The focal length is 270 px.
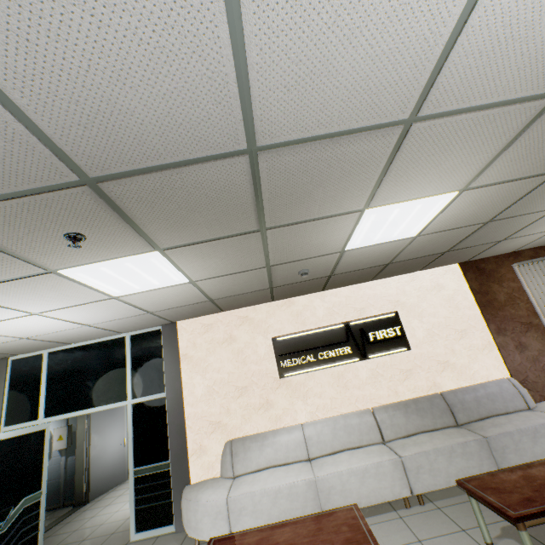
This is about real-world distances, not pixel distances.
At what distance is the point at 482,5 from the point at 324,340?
462cm

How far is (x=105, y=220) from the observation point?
2004 millimetres

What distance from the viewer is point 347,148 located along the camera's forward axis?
1812 millimetres

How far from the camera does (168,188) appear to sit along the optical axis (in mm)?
1821

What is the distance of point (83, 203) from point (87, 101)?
79cm

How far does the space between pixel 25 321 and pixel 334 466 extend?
15.2ft

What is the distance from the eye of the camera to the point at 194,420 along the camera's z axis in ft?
15.7

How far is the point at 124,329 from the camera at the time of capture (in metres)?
5.12

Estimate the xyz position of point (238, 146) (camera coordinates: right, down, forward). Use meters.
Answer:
(-0.20, -0.74, 1.61)

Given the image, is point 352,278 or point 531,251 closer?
point 352,278

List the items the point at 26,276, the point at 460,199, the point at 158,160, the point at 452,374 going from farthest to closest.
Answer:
the point at 452,374 > the point at 460,199 > the point at 26,276 > the point at 158,160

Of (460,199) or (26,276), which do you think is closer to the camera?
(26,276)

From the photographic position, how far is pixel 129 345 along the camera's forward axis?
5.29 meters

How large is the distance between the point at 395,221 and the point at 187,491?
4.75m

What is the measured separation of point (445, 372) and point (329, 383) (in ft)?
6.87

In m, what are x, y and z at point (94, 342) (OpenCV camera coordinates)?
(-3.49, 1.38, 5.36)

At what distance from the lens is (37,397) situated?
16.6 feet

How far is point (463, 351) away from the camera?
197 inches

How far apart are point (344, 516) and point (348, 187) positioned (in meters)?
3.18

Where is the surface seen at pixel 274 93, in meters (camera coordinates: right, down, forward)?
(0.01, -0.89, 1.35)

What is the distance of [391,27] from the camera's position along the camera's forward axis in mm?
1176

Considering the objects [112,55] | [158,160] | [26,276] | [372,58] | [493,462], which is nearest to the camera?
[112,55]

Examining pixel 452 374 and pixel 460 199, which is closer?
pixel 460 199
